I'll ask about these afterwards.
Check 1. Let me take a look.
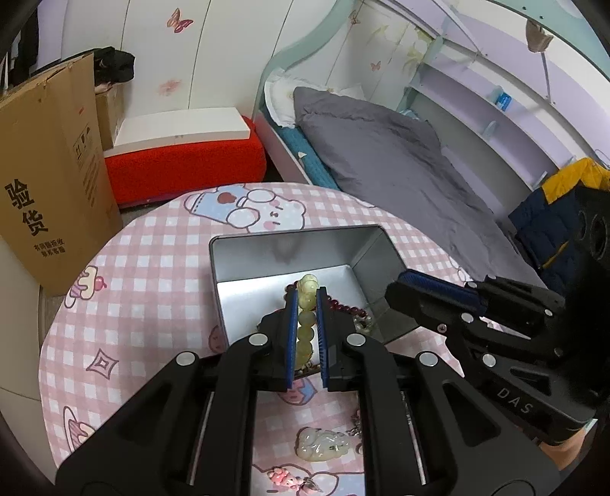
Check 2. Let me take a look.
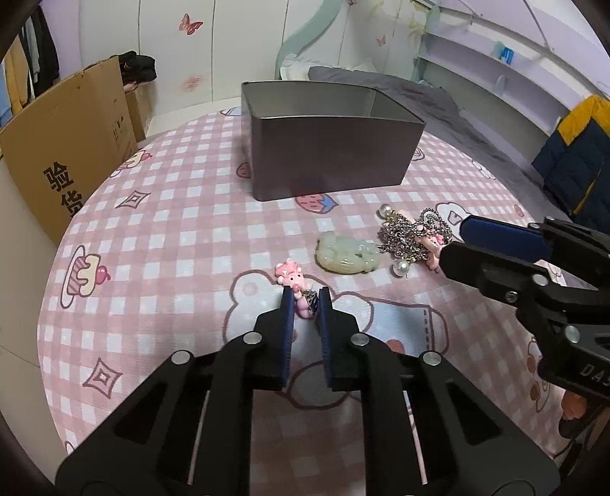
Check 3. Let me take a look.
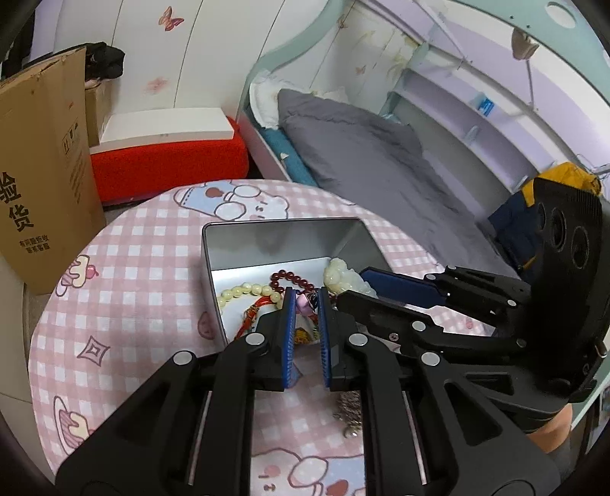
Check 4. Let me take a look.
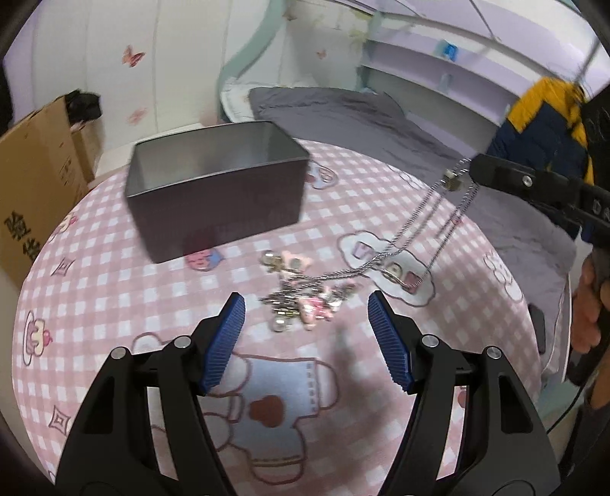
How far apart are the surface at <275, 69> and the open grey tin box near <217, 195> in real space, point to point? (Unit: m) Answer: approx. 1.465 m
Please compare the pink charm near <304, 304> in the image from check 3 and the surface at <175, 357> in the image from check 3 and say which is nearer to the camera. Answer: the surface at <175, 357> in the image from check 3
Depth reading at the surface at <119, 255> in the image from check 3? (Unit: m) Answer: approx. 0.163 m
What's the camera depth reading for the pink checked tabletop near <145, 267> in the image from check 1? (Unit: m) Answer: approx. 0.171 m
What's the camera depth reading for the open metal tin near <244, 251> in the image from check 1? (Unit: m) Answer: approx. 0.161 m
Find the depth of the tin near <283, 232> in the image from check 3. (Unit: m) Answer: approx. 0.189 m
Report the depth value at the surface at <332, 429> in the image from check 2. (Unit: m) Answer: approx. 0.083 m
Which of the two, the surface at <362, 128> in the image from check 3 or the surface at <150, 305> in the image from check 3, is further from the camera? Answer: the surface at <362, 128> in the image from check 3
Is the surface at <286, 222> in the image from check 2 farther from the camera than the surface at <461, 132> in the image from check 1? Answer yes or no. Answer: no
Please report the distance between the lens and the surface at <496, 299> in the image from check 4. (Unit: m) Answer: approx. 0.180 m
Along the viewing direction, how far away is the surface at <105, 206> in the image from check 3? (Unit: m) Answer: approx. 0.820 m
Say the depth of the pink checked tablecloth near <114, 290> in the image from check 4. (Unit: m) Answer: approx. 0.134 m
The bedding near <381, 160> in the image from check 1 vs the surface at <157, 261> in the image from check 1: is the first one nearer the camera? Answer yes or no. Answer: no
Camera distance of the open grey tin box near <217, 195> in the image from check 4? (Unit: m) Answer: approx. 0.152 m
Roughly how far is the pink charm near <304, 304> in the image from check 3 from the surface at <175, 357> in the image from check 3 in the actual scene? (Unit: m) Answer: approx. 0.075 m
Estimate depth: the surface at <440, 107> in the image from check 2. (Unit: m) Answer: approx. 1.138 m
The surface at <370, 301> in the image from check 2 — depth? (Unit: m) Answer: approx. 0.131 m
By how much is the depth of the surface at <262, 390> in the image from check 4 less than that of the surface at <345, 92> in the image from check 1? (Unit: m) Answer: 1.181 m
